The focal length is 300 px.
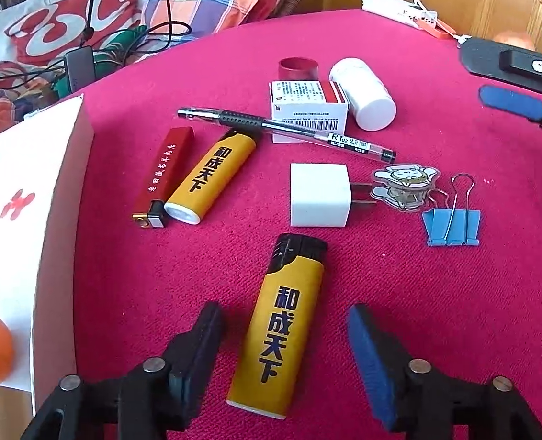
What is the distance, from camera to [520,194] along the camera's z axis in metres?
0.162

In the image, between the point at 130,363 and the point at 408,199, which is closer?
the point at 130,363

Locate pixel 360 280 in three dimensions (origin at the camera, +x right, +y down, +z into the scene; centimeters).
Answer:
(4.2, 2.8, 13.1)

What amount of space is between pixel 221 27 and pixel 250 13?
0.049 meters

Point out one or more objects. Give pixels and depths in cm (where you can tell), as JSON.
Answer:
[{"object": "keychain charm", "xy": [406, 181], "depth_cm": 14.8}, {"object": "pink tablecloth", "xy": [456, 334], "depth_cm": 11.0}, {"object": "white charger", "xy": [320, 202], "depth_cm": 13.3}, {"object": "white box", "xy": [1, 224]}]

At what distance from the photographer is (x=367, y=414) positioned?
93 millimetres

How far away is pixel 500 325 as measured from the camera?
109 millimetres

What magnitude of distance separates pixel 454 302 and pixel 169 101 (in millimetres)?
267

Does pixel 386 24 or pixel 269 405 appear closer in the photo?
pixel 269 405

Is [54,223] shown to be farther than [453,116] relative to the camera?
No

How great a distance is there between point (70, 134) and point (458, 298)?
24.6 cm

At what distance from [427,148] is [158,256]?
0.634 ft

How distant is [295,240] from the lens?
131mm

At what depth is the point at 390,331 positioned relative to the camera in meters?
0.115

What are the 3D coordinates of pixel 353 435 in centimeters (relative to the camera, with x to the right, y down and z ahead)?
(3.1, 8.3, 8.9)

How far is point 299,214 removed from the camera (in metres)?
0.141

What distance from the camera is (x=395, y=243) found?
0.469ft

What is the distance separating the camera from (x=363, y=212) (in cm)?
15.6
